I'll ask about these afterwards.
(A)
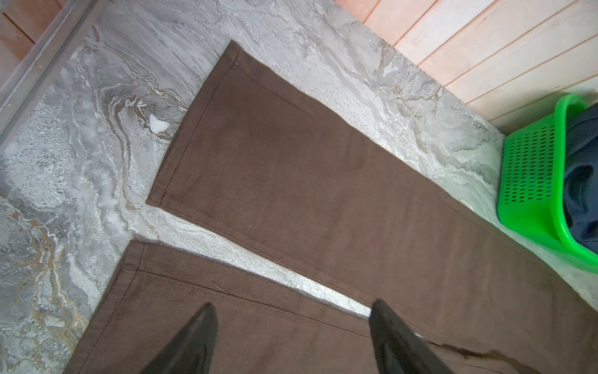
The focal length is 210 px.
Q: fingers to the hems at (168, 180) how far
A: 208mm.
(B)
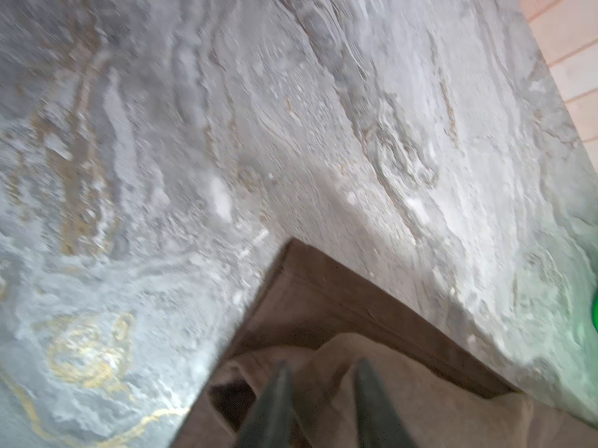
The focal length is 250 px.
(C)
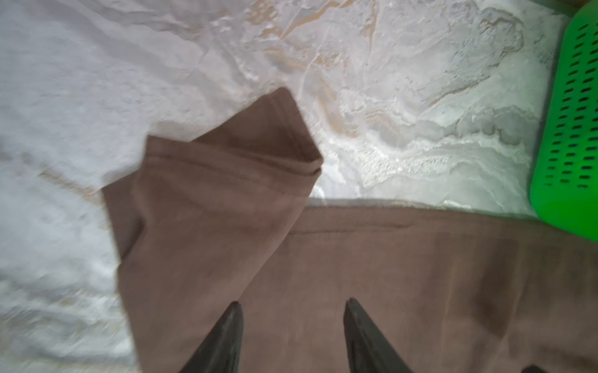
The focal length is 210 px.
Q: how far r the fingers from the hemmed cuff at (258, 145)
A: 115mm, roughly.
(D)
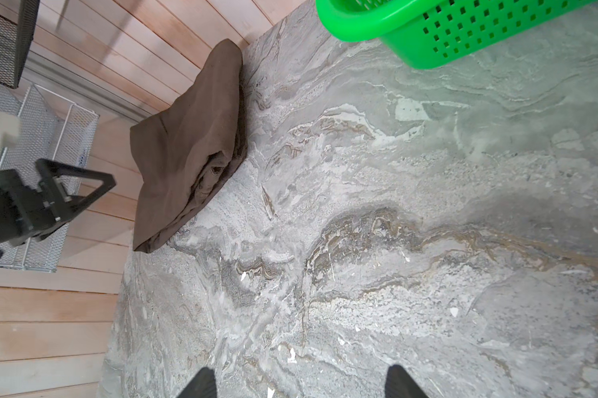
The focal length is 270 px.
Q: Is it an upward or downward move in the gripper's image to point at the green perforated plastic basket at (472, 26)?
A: I'd say up.
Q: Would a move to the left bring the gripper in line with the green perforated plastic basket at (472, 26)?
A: No
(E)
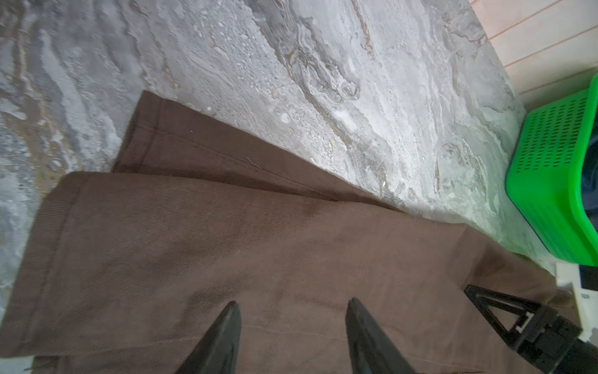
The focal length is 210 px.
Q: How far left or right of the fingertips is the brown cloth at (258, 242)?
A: Something like 30mm left.
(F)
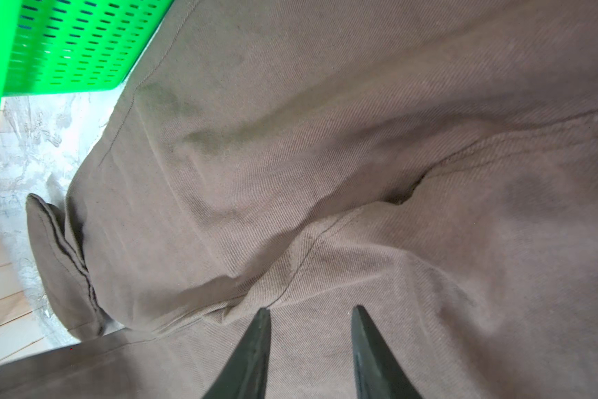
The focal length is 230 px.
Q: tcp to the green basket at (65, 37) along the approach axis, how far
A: Estimated 122mm.
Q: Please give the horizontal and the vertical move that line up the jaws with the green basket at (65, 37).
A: 161mm left and 102mm up, then it's aligned.
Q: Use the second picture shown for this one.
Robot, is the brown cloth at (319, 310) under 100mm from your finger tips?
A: No
